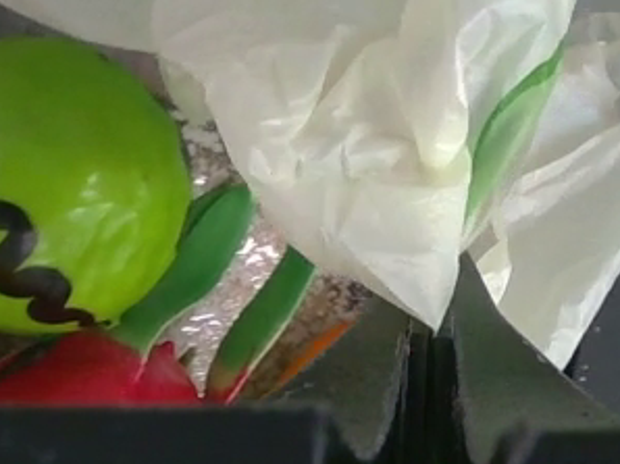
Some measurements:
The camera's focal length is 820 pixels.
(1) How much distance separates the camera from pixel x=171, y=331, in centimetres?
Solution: 31 centimetres
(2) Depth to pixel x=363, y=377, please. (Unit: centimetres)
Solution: 9 centimetres
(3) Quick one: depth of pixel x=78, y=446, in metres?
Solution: 0.04 metres
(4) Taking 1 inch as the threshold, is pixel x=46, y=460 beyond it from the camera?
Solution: Yes
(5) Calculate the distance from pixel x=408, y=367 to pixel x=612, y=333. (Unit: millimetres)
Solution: 343 millimetres
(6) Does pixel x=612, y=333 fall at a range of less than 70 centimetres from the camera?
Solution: Yes
